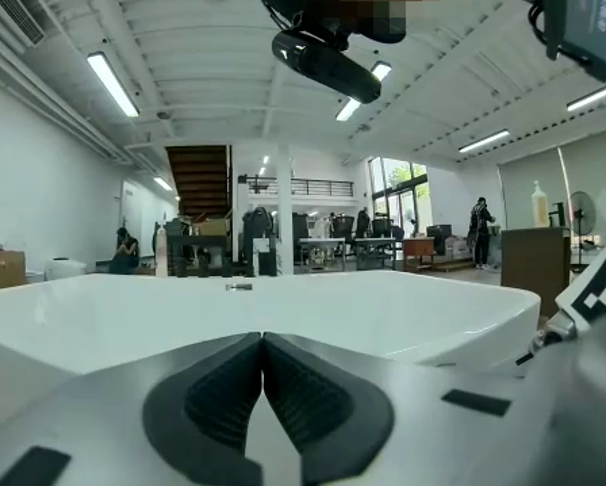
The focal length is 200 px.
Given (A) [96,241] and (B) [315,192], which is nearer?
(A) [96,241]

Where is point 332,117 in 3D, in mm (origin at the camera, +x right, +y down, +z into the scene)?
(575, -2166, 3244)

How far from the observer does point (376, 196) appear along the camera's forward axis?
606.3 centimetres

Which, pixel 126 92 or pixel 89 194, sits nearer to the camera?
pixel 126 92

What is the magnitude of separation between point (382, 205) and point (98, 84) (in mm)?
6909

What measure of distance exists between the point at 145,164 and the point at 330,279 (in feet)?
15.98

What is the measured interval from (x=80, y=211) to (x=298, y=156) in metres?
5.48

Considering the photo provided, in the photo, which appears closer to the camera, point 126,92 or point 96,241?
point 126,92

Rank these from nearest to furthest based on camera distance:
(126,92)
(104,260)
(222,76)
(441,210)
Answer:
(126,92) → (222,76) → (104,260) → (441,210)

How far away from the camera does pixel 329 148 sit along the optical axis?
4.11 m

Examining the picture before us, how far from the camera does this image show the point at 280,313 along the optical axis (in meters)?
0.80

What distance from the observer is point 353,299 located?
89.1 centimetres

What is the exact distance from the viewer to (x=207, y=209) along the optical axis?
4.73 meters

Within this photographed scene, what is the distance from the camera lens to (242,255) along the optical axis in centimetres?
364.7

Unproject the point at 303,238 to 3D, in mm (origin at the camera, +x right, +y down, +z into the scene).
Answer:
(16, -74, 3830)

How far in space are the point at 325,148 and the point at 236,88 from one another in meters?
2.23

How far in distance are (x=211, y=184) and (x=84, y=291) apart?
4.34m

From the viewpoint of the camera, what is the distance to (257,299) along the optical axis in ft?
2.59

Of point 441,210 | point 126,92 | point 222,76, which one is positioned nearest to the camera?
point 126,92

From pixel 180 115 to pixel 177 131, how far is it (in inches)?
16.81

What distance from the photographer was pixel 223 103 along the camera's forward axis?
2.39 meters

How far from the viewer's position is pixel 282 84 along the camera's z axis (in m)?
2.23

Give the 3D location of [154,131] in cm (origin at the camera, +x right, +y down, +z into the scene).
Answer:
(-270.3, -210.9, 286.8)
